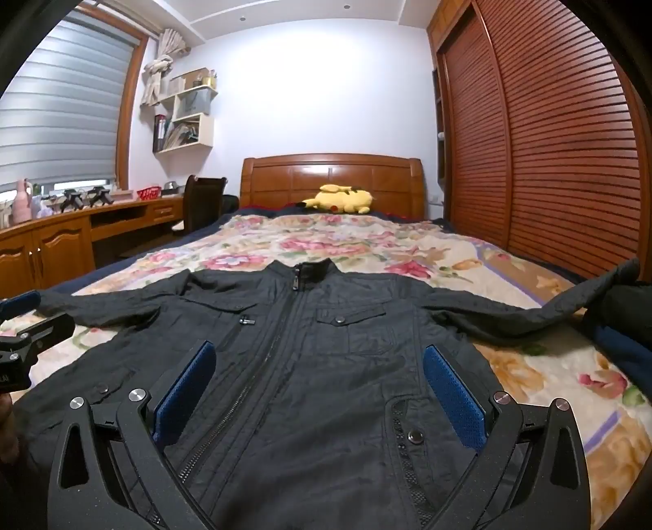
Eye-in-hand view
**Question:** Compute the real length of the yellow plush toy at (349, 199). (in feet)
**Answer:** 1.2 ft

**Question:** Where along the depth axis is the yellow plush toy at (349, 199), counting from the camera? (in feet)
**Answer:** 5.4 ft

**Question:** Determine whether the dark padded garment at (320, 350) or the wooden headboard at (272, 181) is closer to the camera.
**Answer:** The dark padded garment

